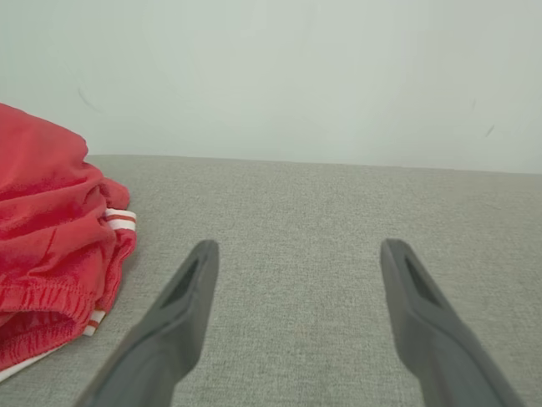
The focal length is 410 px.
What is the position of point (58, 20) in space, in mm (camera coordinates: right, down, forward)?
(-288, -249, 584)

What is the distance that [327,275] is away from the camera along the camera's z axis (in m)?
0.269

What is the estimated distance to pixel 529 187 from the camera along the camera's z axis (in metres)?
0.395

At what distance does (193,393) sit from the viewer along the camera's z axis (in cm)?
20.0

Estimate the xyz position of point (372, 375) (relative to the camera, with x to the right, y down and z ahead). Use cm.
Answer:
(5.4, 9.1, 20.4)

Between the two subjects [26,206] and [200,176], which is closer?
[26,206]

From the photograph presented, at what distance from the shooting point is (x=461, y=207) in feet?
1.164

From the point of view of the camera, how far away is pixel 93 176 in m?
0.301

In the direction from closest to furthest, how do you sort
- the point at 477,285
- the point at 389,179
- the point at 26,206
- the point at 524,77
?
1. the point at 26,206
2. the point at 477,285
3. the point at 389,179
4. the point at 524,77

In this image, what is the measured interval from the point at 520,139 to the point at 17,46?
745 mm

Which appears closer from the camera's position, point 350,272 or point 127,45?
point 350,272

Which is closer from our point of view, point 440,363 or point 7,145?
point 440,363

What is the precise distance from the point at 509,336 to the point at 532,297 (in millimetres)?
44

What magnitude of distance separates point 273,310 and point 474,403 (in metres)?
0.189

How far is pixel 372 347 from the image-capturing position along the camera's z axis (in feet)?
0.715

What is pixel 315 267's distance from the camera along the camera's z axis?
0.278 m

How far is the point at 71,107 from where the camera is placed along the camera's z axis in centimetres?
63.8

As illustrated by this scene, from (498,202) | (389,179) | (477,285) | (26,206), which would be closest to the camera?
(26,206)

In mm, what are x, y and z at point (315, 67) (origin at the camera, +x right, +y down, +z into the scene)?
(64, -189, 580)

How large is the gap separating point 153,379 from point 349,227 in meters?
0.264

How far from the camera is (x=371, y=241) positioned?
0.303 metres

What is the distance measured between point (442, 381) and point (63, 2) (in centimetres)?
66.2

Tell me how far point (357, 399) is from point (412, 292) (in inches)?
5.28
